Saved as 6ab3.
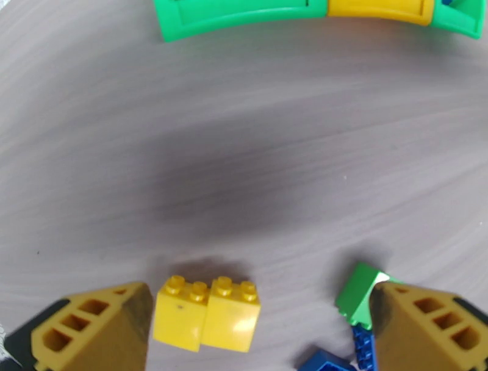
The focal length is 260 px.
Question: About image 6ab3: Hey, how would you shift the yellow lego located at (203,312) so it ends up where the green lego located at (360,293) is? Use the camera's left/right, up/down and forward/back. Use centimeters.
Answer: 10.5 cm to the right, 0.1 cm up, 1.7 cm forward.

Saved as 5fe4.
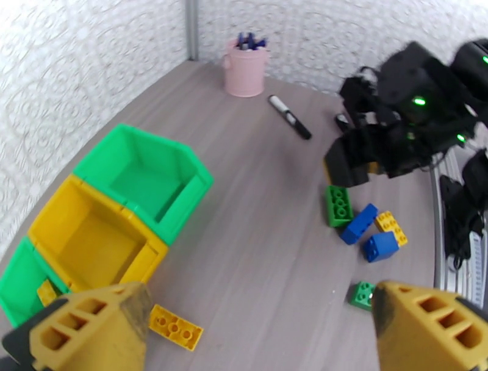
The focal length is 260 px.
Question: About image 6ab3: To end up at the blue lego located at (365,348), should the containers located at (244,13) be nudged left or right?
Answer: Right.

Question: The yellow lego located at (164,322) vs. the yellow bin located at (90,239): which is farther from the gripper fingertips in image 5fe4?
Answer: The yellow bin.

